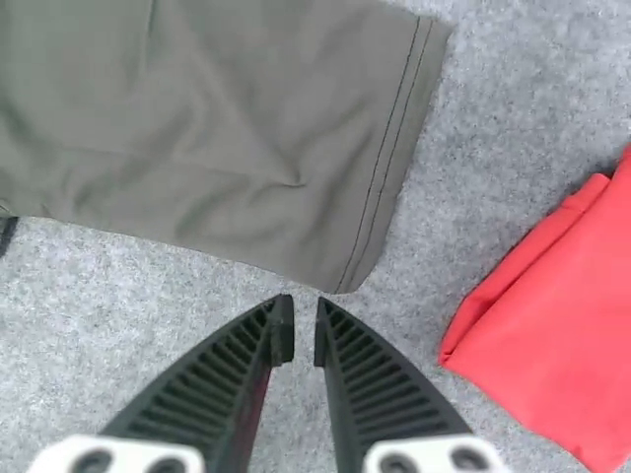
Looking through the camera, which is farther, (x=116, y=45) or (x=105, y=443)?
(x=116, y=45)

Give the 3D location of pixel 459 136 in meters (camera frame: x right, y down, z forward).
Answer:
(0.081, -0.061, 0.268)

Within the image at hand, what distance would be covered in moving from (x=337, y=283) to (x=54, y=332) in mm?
169

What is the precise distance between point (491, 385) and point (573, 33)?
22.0cm

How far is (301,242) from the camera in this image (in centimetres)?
26.8

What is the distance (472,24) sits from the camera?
260 millimetres

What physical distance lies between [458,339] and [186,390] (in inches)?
8.60

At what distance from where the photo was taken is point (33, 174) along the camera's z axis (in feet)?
0.80

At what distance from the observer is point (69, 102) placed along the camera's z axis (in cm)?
24.2

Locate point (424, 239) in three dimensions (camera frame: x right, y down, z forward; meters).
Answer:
(0.061, 0.002, 0.276)

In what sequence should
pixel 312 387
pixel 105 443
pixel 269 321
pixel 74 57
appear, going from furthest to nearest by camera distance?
pixel 312 387
pixel 74 57
pixel 269 321
pixel 105 443

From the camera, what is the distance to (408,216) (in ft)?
0.89

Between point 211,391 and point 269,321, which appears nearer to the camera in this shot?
point 211,391

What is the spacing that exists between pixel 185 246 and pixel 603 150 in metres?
0.27

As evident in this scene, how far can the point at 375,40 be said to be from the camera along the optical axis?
0.25m

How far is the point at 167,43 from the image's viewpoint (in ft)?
0.80

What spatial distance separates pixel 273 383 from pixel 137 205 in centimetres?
13.5

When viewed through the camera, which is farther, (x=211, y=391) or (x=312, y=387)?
(x=312, y=387)

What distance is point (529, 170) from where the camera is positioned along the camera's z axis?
10.91 inches

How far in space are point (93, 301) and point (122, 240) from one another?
0.04 metres

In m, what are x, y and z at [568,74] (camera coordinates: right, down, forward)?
(0.147, -0.099, 0.271)

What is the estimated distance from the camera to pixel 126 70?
243 mm

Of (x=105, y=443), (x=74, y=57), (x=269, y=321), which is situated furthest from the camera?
(x=74, y=57)
